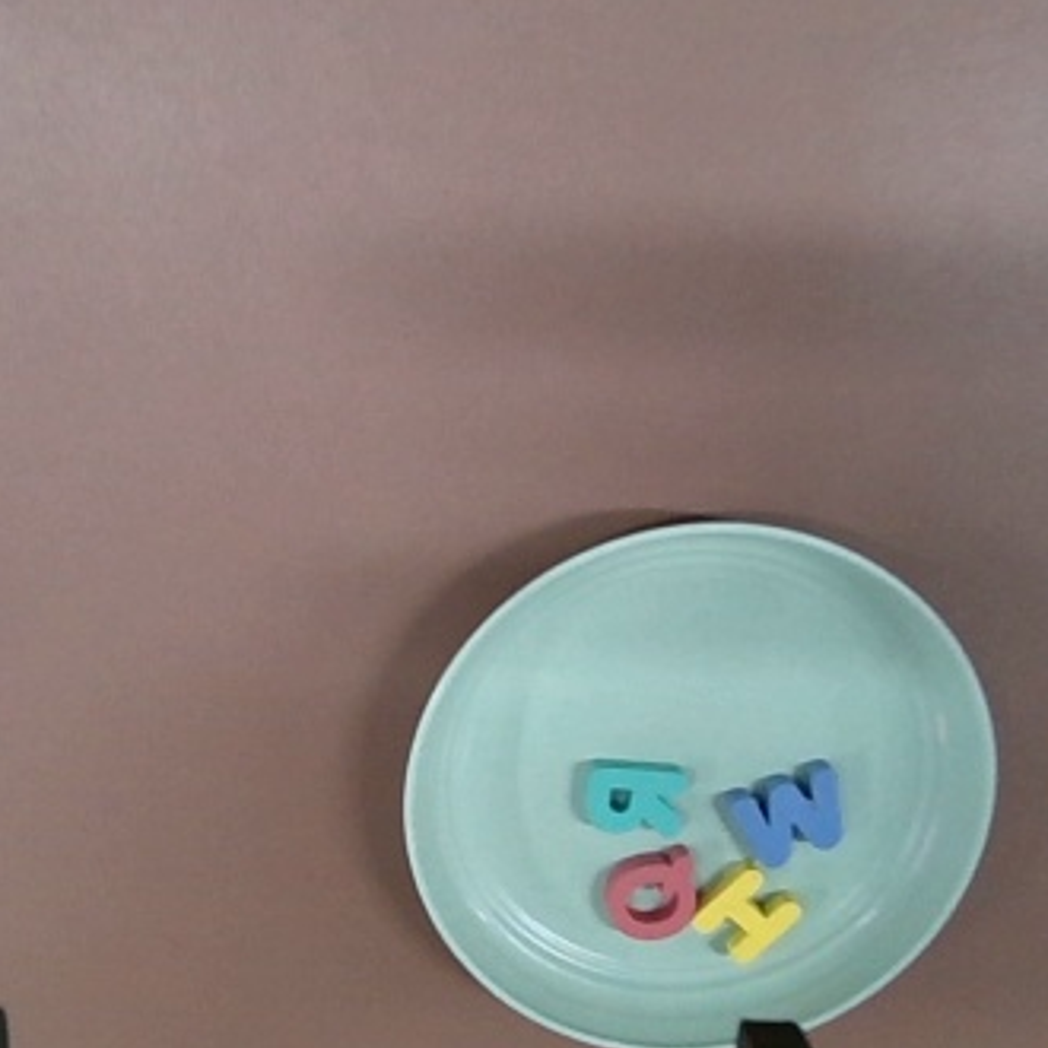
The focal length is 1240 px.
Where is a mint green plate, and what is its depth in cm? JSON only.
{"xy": [735, 652], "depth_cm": 42.2}
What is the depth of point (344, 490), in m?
0.404
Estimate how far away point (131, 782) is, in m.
0.435
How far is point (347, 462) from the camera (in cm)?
40.1
